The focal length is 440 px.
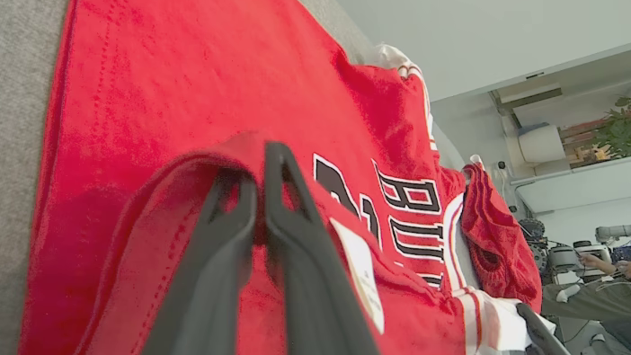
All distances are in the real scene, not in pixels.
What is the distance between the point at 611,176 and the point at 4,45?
11.485ft

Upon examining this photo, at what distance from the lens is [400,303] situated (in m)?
0.28

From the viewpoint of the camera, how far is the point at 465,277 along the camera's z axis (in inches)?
18.45

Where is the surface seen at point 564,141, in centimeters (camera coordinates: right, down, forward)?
(221.9, -33.6, 428.8)

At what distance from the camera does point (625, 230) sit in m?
2.82

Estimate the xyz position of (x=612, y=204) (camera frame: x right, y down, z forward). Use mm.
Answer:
(1974, 170, 3266)

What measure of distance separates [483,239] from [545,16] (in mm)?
500

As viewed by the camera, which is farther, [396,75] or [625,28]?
[625,28]

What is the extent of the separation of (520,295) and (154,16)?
468 mm

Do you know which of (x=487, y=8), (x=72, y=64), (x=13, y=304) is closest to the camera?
(x=13, y=304)

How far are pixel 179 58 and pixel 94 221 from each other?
7.2cm

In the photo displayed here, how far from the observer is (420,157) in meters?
0.33

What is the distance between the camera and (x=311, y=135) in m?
0.24

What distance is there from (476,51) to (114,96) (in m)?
0.84

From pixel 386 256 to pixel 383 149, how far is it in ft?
0.25

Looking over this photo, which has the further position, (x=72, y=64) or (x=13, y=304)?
(x=72, y=64)

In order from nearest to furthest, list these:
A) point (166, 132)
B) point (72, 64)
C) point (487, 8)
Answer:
1. point (72, 64)
2. point (166, 132)
3. point (487, 8)

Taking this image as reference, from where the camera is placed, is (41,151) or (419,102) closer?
(41,151)

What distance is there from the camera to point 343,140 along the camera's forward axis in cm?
26.9

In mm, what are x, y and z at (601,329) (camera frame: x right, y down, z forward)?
(1090, 579, 1904)

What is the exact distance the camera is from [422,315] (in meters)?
0.29

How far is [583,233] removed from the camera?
3.27m

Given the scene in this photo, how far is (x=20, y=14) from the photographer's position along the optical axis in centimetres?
10.9
